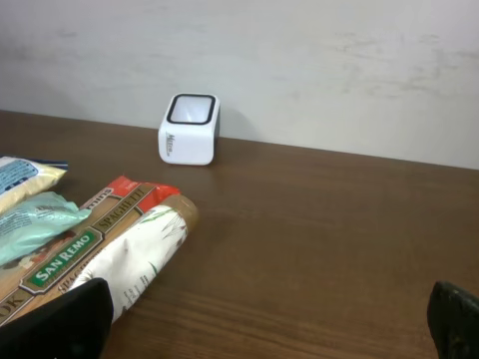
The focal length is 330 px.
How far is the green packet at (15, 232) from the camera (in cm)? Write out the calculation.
Physical size ≈ 4.2 cm
Opposite edges: (7, 211), (24, 254)
Apparent size = √((24 − 7)² + (254 − 211)²) = 46 px
Distance from the camera = focal length × physical size / apparent size = 330 × 4.2 / 46 = 30.1 cm
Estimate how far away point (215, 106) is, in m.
0.57
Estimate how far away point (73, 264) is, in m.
0.29
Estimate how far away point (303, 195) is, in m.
0.48
